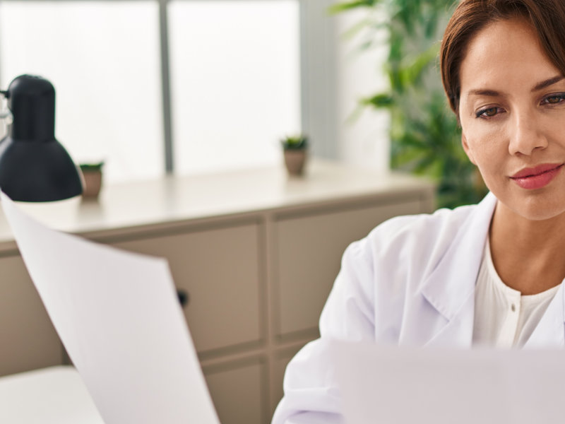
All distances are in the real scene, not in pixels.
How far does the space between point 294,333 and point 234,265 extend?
23 cm

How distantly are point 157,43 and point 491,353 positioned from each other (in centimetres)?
214

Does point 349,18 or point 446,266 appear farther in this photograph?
point 349,18

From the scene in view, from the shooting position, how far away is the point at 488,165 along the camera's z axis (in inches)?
43.4

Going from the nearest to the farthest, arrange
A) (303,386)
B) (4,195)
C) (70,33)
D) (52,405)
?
(4,195) → (303,386) → (52,405) → (70,33)

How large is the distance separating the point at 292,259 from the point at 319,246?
7cm

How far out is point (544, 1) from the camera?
1051 millimetres

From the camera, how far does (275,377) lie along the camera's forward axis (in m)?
2.21

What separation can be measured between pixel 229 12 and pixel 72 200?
0.78 meters

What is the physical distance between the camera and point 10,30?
7.94 feet

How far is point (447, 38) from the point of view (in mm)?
1158

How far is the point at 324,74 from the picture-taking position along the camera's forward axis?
9.38 feet

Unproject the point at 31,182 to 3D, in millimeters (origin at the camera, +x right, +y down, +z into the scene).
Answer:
(-275, -32, 1150)

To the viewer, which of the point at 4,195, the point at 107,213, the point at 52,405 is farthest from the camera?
the point at 107,213

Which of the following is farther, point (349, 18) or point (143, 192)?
point (349, 18)

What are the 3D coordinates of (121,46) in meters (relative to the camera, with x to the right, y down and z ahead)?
(-0.40, -0.41, 2.57)

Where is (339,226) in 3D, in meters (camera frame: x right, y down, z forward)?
(0.13, 0.03, 2.23)

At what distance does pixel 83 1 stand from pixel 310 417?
5.33 feet

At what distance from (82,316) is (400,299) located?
0.53 meters

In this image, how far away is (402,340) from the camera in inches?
48.1

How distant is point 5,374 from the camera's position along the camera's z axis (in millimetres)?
1964

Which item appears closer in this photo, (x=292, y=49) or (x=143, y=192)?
(x=143, y=192)

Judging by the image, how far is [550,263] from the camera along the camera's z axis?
47.0 inches
